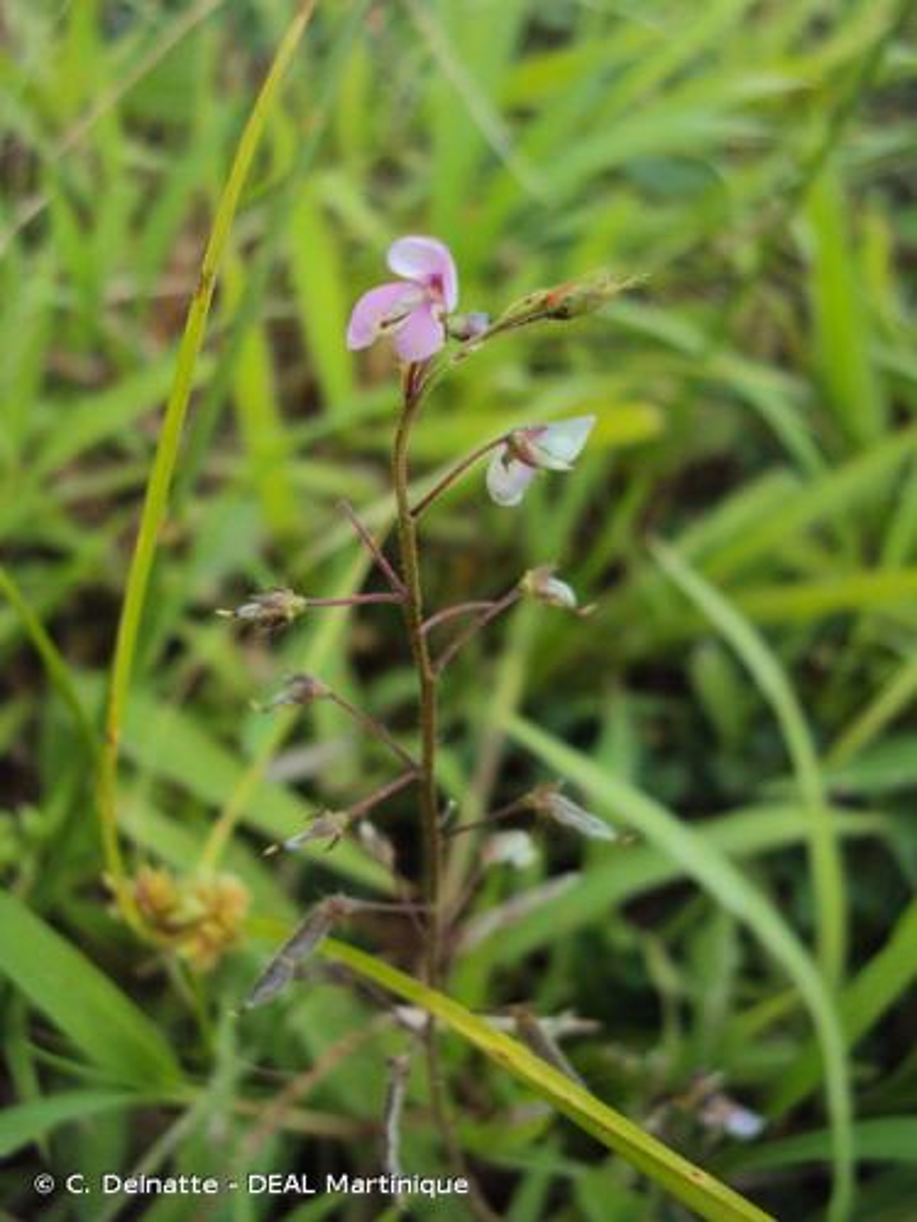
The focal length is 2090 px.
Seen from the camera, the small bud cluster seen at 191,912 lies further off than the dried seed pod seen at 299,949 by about 1.1 inches.
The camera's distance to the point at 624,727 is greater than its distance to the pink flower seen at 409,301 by 4.1 inches.
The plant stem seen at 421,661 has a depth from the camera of 5.9 inches.
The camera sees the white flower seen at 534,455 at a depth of 5.7 inches.
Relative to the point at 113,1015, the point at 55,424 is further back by 2.6 inches.
